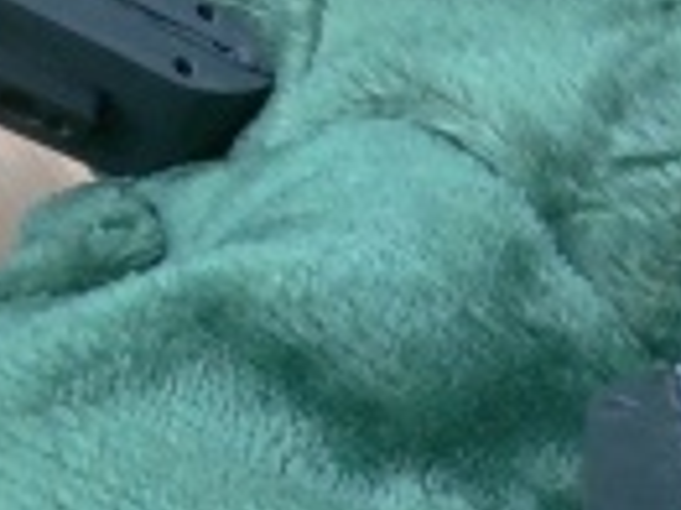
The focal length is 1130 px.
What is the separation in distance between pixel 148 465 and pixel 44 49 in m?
0.06

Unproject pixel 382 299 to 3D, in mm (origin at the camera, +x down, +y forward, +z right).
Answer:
(5, 122, 5)

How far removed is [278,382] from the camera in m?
0.12

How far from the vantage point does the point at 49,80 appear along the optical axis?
0.16m

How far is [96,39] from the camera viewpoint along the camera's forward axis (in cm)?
15.3

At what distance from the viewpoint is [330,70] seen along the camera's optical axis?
0.514 feet

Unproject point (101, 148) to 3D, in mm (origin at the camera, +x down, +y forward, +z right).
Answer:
(-14, 165, -31)

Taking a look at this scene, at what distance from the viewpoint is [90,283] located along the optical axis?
127 mm

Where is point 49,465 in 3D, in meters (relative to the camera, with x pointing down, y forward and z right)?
(0.021, 0.120, -0.028)

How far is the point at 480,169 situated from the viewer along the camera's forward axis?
5.27 inches

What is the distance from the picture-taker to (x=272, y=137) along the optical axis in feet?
0.52

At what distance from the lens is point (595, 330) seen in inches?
4.32

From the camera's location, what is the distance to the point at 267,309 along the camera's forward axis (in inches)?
4.90

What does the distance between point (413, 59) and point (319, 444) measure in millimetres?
55

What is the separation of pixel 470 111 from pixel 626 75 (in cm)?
1.9
